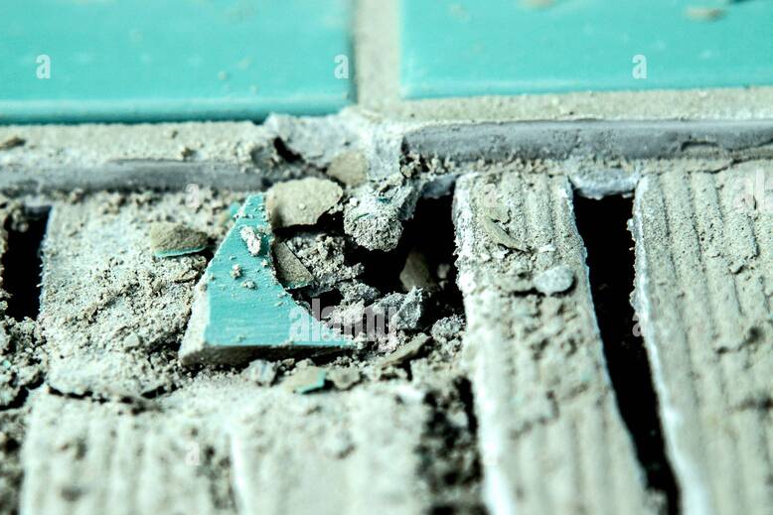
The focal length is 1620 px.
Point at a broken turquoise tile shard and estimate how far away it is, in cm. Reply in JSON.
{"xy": [249, 302], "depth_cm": 24.6}
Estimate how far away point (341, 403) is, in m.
0.233
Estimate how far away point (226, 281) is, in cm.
24.9
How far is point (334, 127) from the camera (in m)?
0.271
